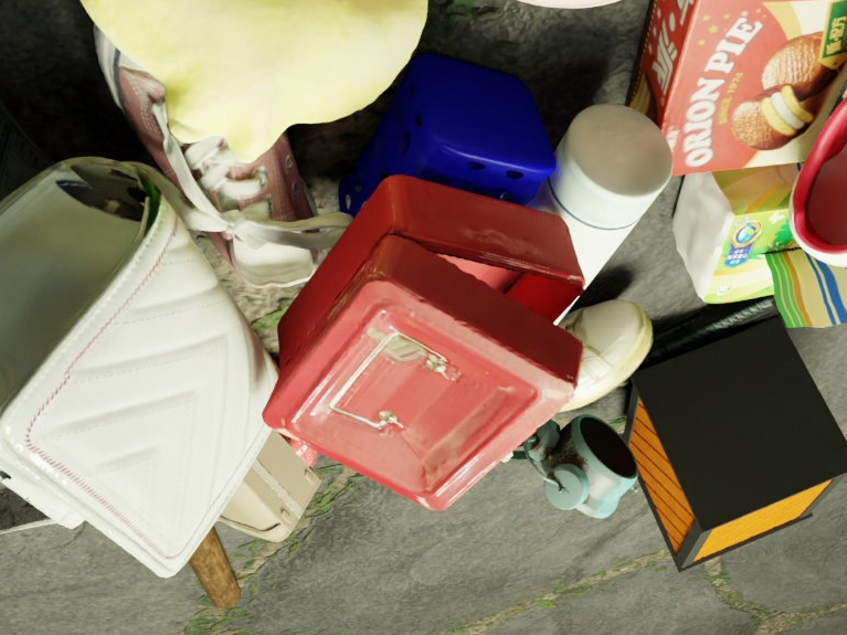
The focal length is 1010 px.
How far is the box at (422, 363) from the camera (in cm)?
56.8
